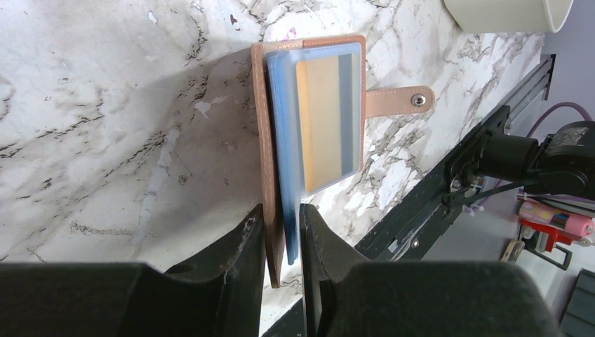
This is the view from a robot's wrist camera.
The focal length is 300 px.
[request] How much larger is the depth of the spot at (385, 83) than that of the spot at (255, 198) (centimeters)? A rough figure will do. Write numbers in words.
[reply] six centimetres
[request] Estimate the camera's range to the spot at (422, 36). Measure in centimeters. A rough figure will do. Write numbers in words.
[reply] twenty-seven centimetres
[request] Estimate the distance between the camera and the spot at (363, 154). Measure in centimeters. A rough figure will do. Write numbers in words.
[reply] twenty-six centimetres
